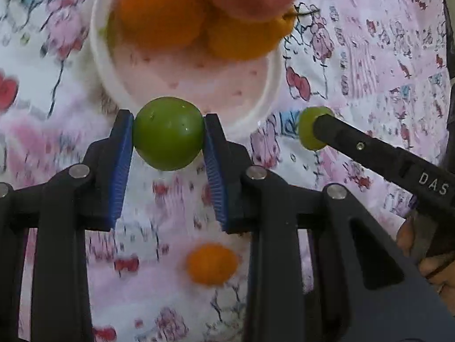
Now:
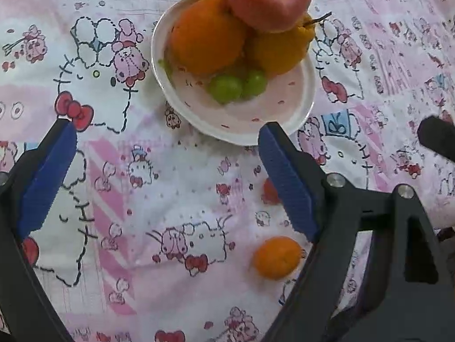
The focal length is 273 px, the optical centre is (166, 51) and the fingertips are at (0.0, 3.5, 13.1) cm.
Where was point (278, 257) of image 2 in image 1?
[213, 263]
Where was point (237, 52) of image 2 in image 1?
[196, 29]
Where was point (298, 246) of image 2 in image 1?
[234, 252]
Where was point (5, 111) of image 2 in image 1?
out of view
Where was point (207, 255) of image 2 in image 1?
[139, 258]
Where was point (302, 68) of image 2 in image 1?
[268, 57]
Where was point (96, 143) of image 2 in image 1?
[19, 128]
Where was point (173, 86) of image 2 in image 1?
[114, 63]
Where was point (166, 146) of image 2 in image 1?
[98, 136]
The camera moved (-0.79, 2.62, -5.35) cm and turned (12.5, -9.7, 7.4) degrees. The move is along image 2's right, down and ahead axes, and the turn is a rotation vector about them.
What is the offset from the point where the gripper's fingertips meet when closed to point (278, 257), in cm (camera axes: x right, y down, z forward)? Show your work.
Match in image 1: (213, 263)
Lens distortion: too large to triangulate
Depth by eye ~ 17.1 cm
Right of the camera ~ 9.7 cm
Down from the camera ~ 17.9 cm
From the fingertips = (right, down, depth) - fingertips = (9.7, 17.9, 17.1) - (0.0, 3.5, 13.1) = (9.7, 14.4, 4.0) cm
Would closing now pinch that exact spot? no
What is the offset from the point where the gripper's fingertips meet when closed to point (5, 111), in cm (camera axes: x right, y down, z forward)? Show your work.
Match in image 1: out of view, so can't triangulate
Depth by eye ~ 23.2 cm
Right of the camera ~ -16.0 cm
Down from the camera ~ 6.0 cm
From the fingertips = (right, down, depth) - fingertips = (-16.0, 6.0, 23.2) - (0.0, 3.5, 13.1) = (-16.0, 2.5, 10.1) cm
Would closing now pinch that exact spot? no
